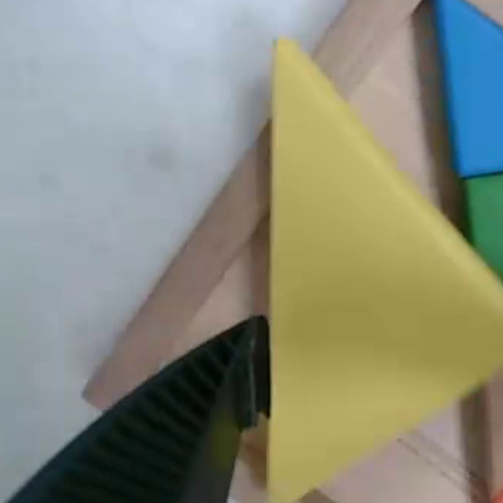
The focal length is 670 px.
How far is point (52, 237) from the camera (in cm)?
14.3
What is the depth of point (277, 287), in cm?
13.0
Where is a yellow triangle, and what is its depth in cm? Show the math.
Position in the image: (393, 320)
Edge pixels: (272, 275), (498, 278)
Apparent span = √((498 - 272)² + (278 - 275)²) = 226 px
Actual span ≈ 4.3 cm
Depth = focal length × actual span / apparent span = 670 × 4.3 / 226 = 12.7 cm
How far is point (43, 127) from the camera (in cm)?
13.6
